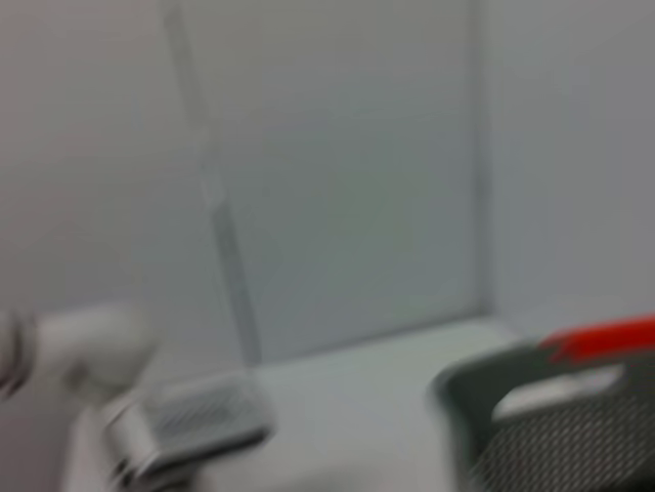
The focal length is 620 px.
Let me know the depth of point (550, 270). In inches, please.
29.0in.
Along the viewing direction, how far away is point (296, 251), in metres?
0.782m.
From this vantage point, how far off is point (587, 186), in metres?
0.636m.
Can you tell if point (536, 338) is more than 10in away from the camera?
Yes.
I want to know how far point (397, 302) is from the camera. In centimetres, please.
85.3cm.
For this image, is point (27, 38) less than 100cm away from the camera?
Yes.
